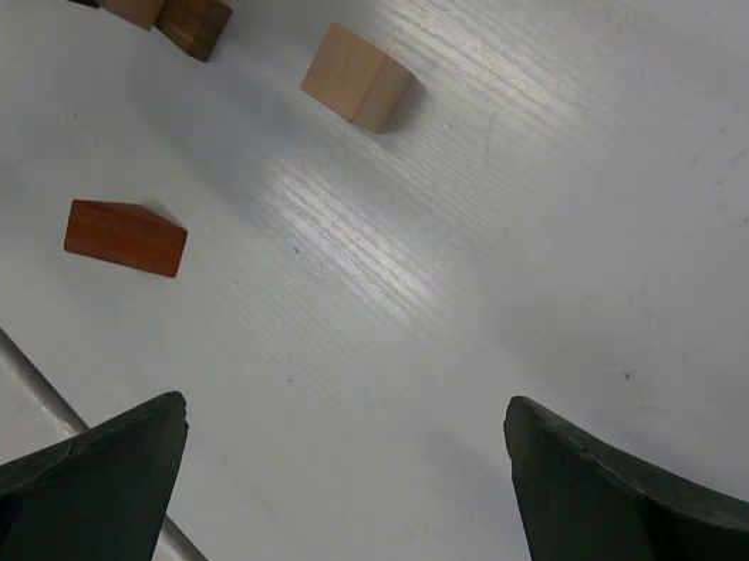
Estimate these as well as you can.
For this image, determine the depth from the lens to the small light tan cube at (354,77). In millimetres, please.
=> 223
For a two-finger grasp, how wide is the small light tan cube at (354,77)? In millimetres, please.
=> 39
